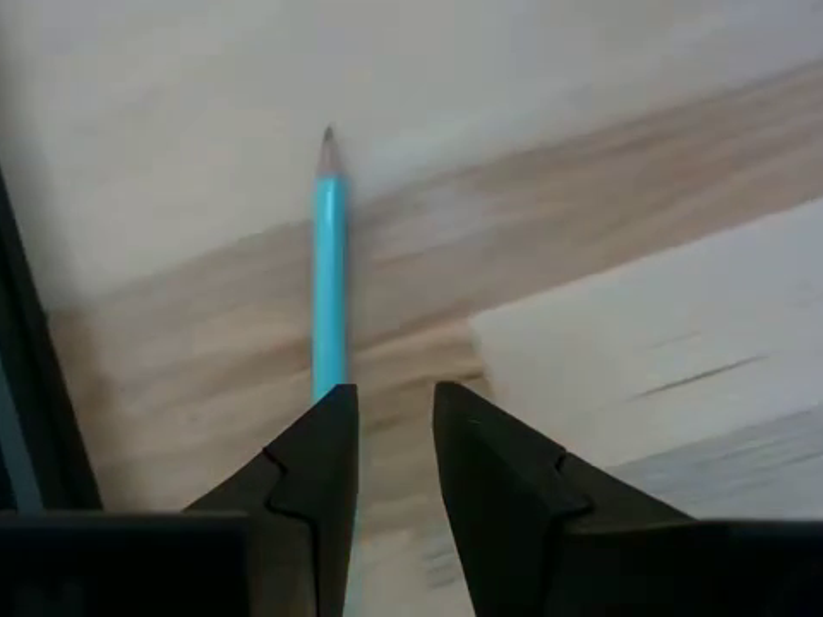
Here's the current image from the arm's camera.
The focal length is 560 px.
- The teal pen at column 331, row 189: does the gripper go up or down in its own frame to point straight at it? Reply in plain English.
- For pointing at the teal pen at column 331, row 189, the required vertical shift in the end effector's frame is up.
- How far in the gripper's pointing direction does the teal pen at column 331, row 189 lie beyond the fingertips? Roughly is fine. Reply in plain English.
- In the pointing direction, the distance still to close between the jaws and the teal pen at column 331, row 189 is 4 centimetres.
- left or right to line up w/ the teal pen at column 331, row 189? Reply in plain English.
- For alignment with the teal pen at column 331, row 189, the direction of travel is left.
